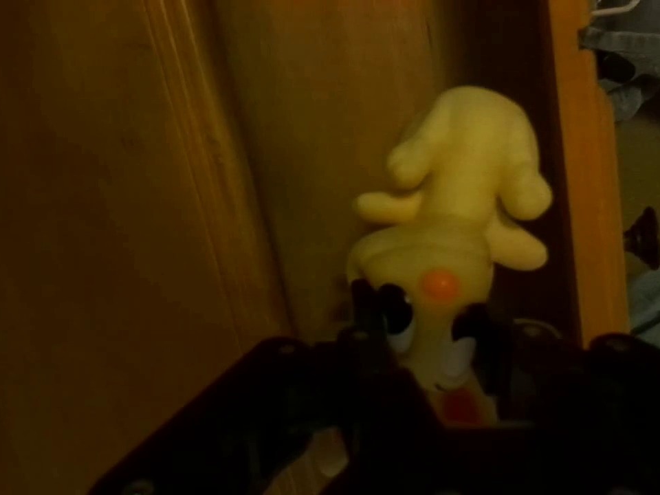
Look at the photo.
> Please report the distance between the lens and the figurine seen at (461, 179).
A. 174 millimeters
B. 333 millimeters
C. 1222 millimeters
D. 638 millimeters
A. 174 millimeters
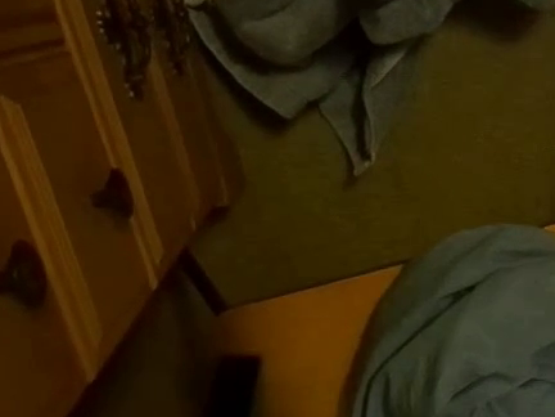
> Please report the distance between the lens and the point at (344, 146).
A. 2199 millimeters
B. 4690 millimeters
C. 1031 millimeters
C. 1031 millimeters
